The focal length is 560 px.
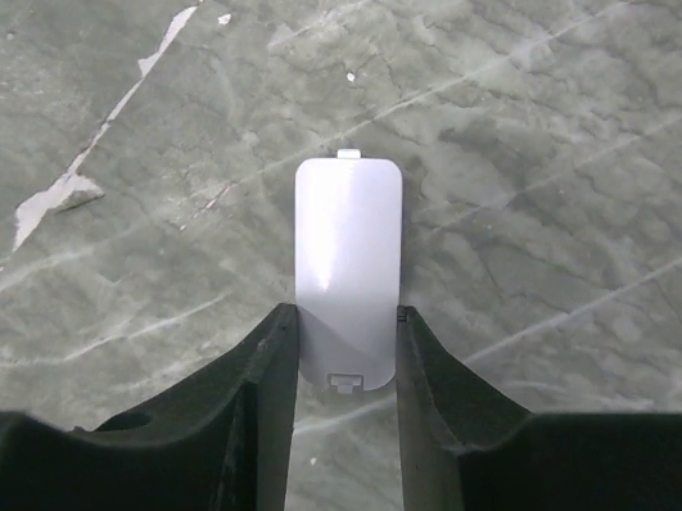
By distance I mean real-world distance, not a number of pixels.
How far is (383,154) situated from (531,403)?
0.089 meters

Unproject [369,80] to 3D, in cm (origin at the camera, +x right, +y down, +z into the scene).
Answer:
(0.8, -4.7, 14.9)

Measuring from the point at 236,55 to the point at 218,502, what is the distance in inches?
4.66

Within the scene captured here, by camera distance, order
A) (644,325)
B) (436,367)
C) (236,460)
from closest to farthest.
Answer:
(236,460), (436,367), (644,325)

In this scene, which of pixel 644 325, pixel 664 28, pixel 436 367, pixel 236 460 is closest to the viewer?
pixel 236 460

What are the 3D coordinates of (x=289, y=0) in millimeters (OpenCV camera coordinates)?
(-13, -67, 145)

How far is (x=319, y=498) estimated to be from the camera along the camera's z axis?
185 millimetres

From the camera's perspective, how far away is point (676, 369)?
16.5 cm

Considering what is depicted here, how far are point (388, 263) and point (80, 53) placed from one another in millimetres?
101

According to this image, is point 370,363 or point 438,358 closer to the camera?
point 438,358

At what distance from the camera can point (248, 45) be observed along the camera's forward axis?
149 mm

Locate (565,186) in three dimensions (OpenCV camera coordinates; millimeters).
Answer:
(63, -19, 153)

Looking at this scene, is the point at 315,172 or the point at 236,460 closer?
the point at 236,460

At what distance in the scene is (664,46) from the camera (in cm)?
14.1

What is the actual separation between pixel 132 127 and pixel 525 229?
0.114m

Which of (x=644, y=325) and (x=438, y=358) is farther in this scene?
(x=644, y=325)

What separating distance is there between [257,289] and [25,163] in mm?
75

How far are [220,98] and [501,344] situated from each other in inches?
4.25

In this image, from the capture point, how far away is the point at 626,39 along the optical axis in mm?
142

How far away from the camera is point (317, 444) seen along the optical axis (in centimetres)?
18.0

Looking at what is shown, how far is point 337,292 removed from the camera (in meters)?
0.148

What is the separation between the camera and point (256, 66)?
15.0 centimetres

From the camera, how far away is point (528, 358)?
16.7 cm
